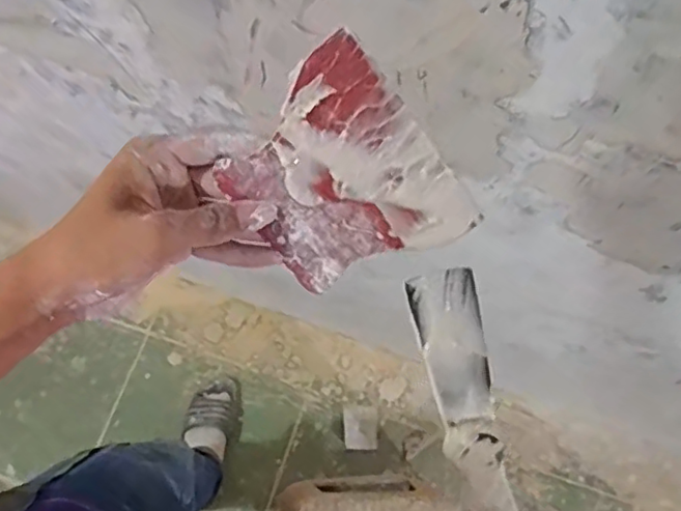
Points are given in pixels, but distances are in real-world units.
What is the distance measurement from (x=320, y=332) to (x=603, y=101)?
1.04 meters

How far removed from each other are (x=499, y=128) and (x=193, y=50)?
31.9 cm

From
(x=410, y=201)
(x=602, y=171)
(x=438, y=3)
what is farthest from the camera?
(x=602, y=171)

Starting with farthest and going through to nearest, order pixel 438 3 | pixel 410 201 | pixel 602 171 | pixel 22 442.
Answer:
1. pixel 22 442
2. pixel 602 171
3. pixel 438 3
4. pixel 410 201

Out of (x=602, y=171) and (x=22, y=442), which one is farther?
(x=22, y=442)

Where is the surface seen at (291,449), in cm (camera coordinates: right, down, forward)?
(-11.0, 43.5, 141.1)

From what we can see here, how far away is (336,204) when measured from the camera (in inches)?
13.49

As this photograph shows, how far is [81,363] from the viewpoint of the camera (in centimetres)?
145.0

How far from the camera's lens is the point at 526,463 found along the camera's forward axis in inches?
58.25

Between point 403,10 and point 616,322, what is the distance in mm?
645

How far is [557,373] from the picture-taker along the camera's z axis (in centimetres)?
139.0

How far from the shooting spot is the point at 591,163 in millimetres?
639

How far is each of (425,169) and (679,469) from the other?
1.46 metres

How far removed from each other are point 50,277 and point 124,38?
0.46 meters

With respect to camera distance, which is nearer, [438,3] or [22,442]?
[438,3]

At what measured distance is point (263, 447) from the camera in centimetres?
142.4

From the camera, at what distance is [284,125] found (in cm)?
32.3

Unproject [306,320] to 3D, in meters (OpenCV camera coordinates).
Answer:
(-0.082, 0.156, 1.508)

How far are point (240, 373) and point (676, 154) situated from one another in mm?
1093

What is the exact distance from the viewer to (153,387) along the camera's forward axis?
1.45 meters

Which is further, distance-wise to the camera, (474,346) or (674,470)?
(674,470)

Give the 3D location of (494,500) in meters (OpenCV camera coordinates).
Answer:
(0.080, 0.127, 0.329)

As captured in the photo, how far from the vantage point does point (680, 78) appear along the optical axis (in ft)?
1.65
